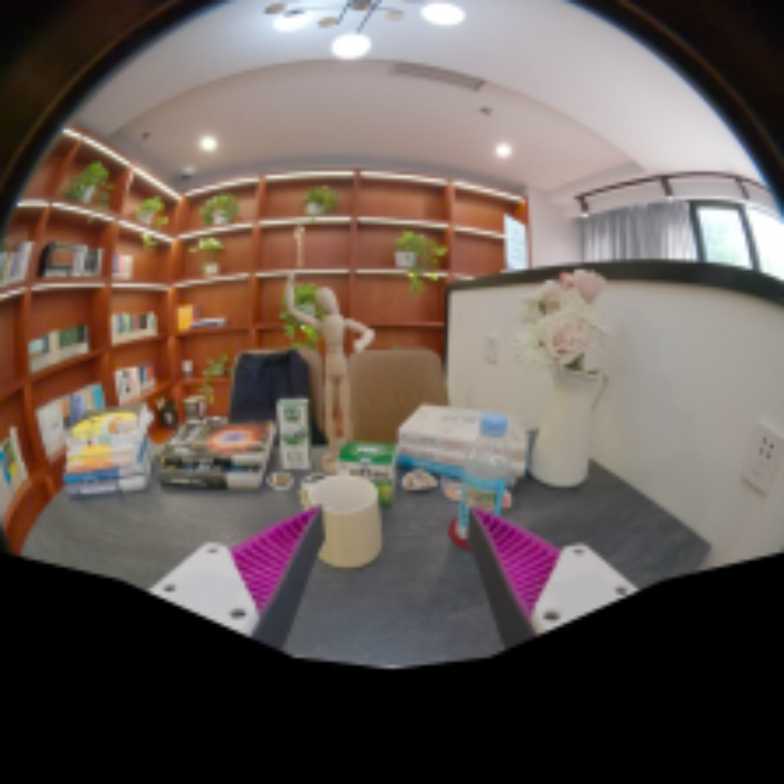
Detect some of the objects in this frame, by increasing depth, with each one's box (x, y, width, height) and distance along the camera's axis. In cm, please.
clear plastic water bottle: [455, 413, 56, 129], 32.1 cm
green box: [336, 441, 60, 67], 44.2 cm
white vase: [528, 368, 78, 118], 46.5 cm
wooden mannequin figure: [284, 270, 90, 202], 48.5 cm
white green carton: [276, 399, 36, 70], 51.5 cm
beige chair: [298, 346, 28, 84], 116.1 cm
beige chair: [350, 350, 98, 94], 116.5 cm
green potted plant: [200, 192, 38, 32], 183.8 cm
green potted plant: [189, 238, 35, 38], 190.8 cm
green potted plant: [304, 186, 32, 31], 201.8 cm
book: [178, 304, 22, 28], 210.2 cm
green potted plant: [396, 231, 52, 63], 219.1 cm
white vase: [396, 252, 20, 18], 219.7 cm
green potted plant: [280, 284, 46, 66], 229.4 cm
green potted plant: [200, 354, 31, 48], 229.9 cm

